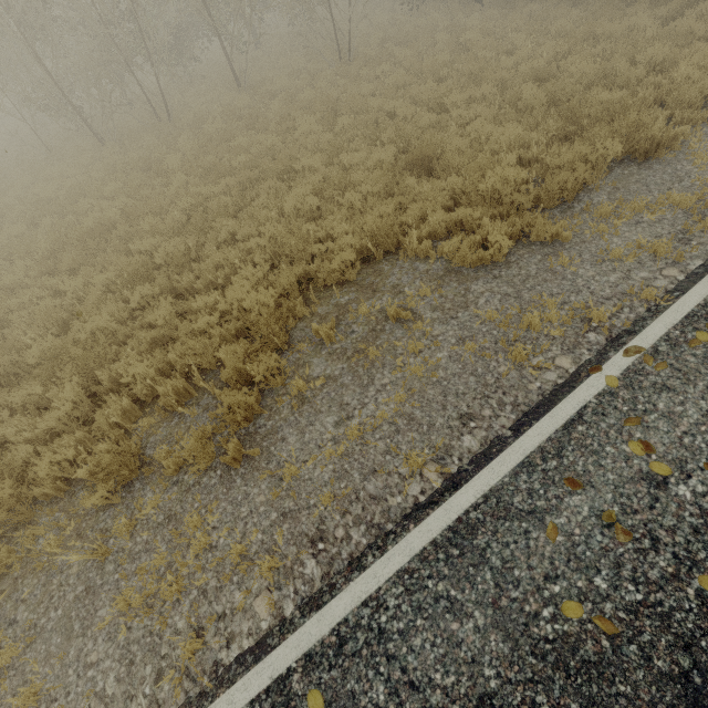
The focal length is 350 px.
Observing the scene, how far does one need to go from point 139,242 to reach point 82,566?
710 centimetres

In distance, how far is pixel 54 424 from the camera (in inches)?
206

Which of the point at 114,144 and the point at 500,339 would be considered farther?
the point at 114,144

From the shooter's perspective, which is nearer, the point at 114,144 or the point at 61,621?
the point at 61,621

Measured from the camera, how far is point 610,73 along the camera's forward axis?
27.0 ft

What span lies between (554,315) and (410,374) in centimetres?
194

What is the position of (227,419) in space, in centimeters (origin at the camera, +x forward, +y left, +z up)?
(438, 157, -81)

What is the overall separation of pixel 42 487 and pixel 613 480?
6.33 m

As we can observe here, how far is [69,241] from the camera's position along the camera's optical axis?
9.52 m

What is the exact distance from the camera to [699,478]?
9.46ft

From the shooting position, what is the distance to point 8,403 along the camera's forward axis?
226 inches

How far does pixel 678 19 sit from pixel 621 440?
1224 centimetres

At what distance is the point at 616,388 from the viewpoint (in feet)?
11.7

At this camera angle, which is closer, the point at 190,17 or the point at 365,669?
the point at 365,669

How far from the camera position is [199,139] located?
12.2 metres

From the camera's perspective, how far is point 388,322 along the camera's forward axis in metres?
5.15

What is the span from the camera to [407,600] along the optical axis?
2.89 metres

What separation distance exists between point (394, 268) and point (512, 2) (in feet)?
51.7

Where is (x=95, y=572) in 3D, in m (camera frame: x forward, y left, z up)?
(3.87, 2.82, -2.39)

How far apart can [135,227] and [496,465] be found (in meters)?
10.1

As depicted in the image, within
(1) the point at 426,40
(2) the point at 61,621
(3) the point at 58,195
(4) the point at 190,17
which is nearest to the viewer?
(2) the point at 61,621

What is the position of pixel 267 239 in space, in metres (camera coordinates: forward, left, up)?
(6.99, 1.71, 2.26)

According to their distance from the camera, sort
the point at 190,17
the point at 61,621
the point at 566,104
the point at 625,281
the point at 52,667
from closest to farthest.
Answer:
1. the point at 52,667
2. the point at 61,621
3. the point at 625,281
4. the point at 566,104
5. the point at 190,17
